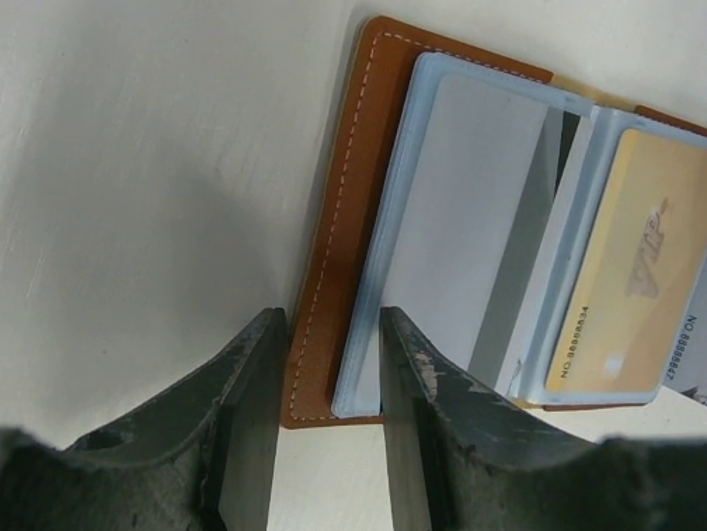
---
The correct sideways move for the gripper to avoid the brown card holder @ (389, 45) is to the left.
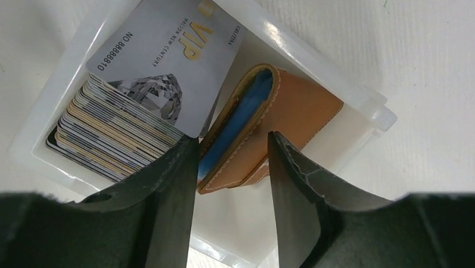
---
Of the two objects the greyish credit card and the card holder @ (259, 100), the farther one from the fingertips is the greyish credit card.
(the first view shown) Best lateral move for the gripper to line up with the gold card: right.
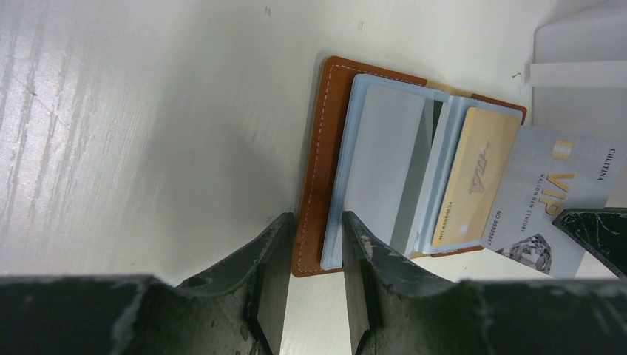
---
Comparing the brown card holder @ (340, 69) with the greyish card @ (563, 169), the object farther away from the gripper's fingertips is the greyish card.
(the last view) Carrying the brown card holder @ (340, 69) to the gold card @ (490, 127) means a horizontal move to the right in the frame.
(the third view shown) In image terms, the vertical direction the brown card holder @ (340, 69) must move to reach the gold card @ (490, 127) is down.
